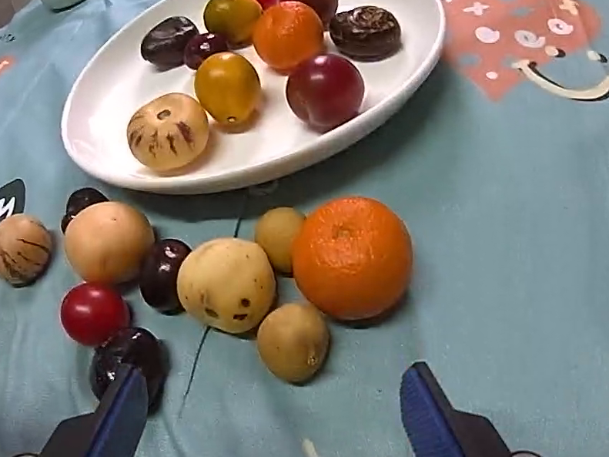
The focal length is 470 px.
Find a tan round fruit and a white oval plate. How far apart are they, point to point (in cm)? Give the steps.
Tan round fruit: pixel (225, 281), depth ≈ 18.0 cm
White oval plate: pixel (100, 104), depth ≈ 31.4 cm
Gap across the image ≈ 15.9 cm
Depth gap = 31.4 − 18.0 = 13.4 cm
Distance = √(gap across the image² + depth gap²) = √(15.9² + 13.4²) = 20.8 cm
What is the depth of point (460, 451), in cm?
8.0
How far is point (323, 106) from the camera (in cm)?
22.2
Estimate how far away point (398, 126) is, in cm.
24.3
